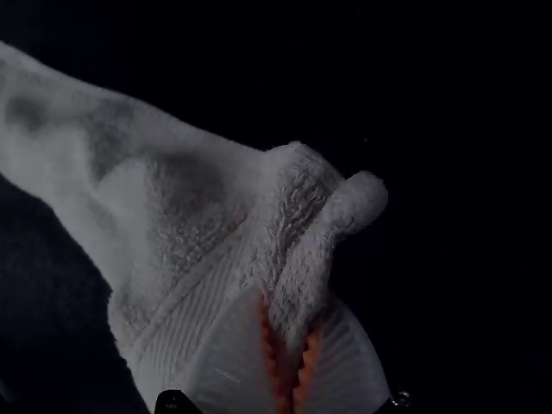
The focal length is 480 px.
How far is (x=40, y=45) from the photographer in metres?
0.33

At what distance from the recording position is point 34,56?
33.2 cm
